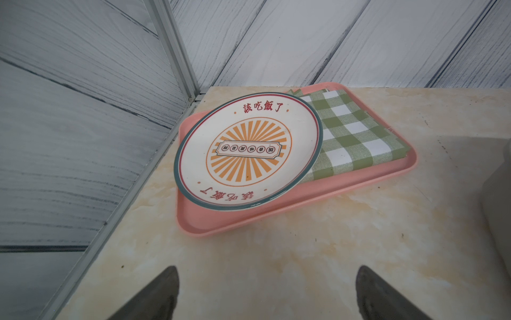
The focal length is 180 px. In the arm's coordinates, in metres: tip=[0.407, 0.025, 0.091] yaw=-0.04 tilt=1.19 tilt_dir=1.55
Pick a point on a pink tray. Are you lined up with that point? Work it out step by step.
Pink tray: at (201, 221)
Where the gripper would land, going straight down: (267, 295)
Error right in the image ≈ -0.073 m
Error up in the image ≈ 0.066 m
Image right, in the arm's axes = (cos(yaw), sin(yaw)) = (cos(-0.04), sin(-0.04)) = (0.999, -0.040)
Image up, in the arm's axes = (-sin(yaw), cos(yaw)) = (0.040, 0.999)
Move = error right × image right + error up × image up = -0.073 × (0.999, -0.040) + 0.066 × (0.040, 0.999) = (-0.070, 0.069) m
Target = tip + move = (0.407, 0.025) + (-0.070, 0.069) = (0.337, 0.094) m
Distance to move = √((-0.070)² + 0.069²) = 0.098 m
Lined up (within 0.02 m)? 0.098 ≥ 0.02, so no
